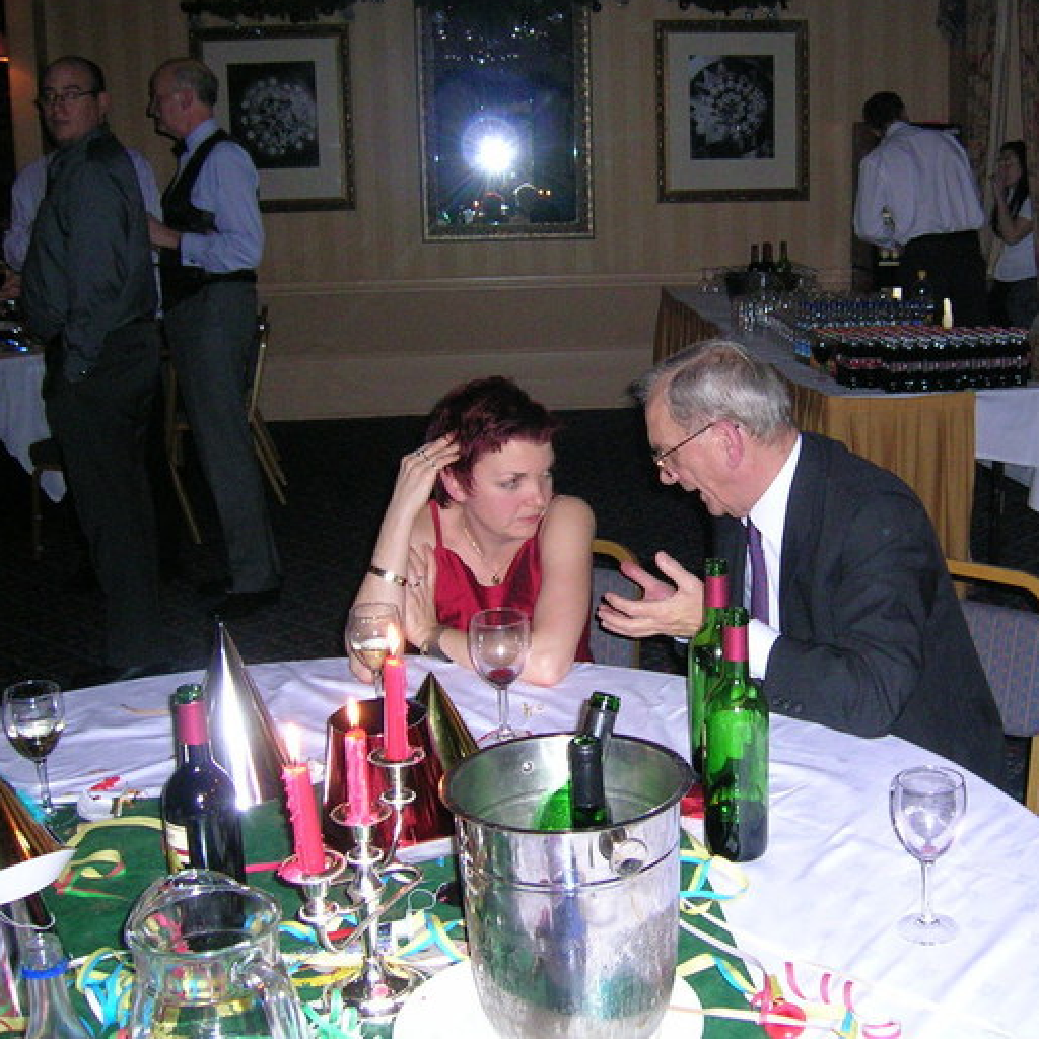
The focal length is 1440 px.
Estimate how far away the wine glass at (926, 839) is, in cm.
147.6
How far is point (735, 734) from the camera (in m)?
1.605
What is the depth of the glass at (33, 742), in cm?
177.7
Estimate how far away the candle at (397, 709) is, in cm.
141.7
